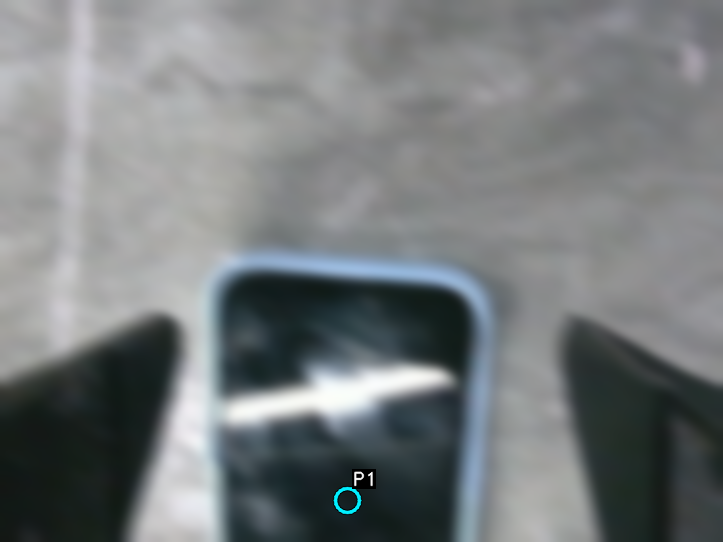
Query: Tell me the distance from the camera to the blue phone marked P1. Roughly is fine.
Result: ~19 cm
